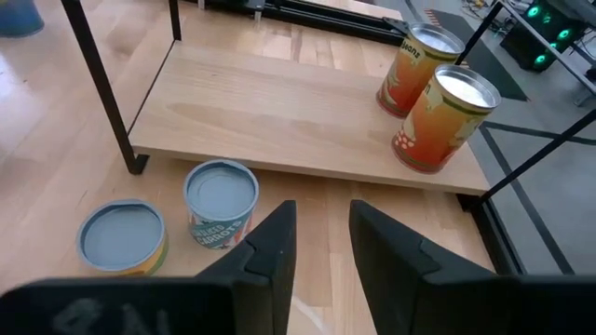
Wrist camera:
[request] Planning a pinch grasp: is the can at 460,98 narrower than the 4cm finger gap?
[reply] no
